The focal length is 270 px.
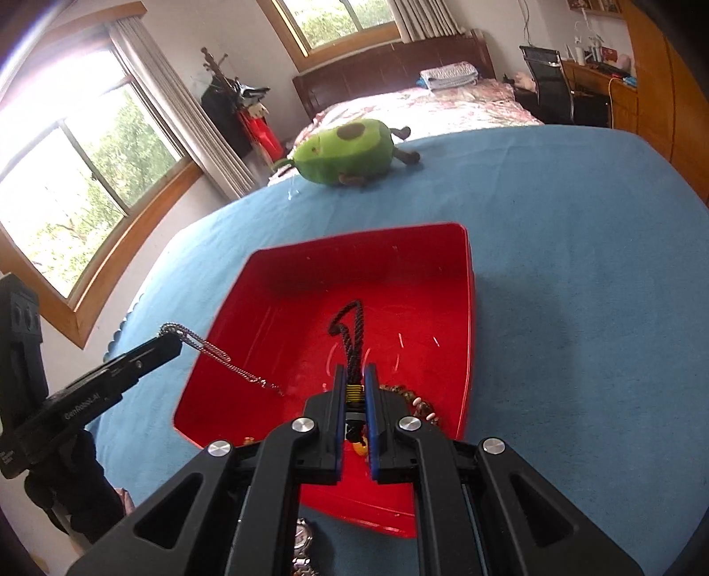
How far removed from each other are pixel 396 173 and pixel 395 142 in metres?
0.113

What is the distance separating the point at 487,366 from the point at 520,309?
64 mm

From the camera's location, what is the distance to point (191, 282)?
1.662ft

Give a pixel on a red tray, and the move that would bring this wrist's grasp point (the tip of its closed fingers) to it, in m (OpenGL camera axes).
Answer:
[319, 275], offset (-0.042, 0.069, -0.191)

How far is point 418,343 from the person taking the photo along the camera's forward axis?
9.42 inches

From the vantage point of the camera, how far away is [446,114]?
4.324 ft

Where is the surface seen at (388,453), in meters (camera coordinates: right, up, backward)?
(0.010, -0.043, -0.070)

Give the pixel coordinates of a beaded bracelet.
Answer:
(421,406)

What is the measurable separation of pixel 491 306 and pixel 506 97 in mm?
2067

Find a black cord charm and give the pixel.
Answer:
(350, 332)

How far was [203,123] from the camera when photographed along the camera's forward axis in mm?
1439

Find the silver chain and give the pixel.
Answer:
(222, 355)

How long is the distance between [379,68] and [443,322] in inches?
101.02

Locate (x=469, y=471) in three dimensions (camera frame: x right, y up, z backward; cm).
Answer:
(3.3, -4.8, -6.2)

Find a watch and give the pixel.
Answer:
(304, 545)

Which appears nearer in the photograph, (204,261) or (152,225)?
(204,261)

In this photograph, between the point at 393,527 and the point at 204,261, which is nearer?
the point at 393,527

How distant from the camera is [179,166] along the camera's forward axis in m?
1.530

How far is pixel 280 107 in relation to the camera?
2.153 m

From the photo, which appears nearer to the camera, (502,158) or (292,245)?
(292,245)

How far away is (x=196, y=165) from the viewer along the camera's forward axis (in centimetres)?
160.2

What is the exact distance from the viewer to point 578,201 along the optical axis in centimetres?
24.4

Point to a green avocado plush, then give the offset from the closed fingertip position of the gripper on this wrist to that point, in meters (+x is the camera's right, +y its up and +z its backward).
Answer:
(350, 151), offset (-0.007, 0.283, -0.266)
